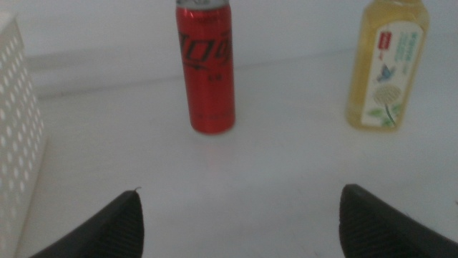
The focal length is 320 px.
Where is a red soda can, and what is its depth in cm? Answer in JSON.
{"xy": [204, 22], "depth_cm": 29.9}
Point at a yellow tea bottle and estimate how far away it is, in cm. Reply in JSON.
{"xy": [395, 24], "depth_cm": 31.6}
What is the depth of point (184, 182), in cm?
32.1
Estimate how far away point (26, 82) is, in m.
0.316
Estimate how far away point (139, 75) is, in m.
0.517
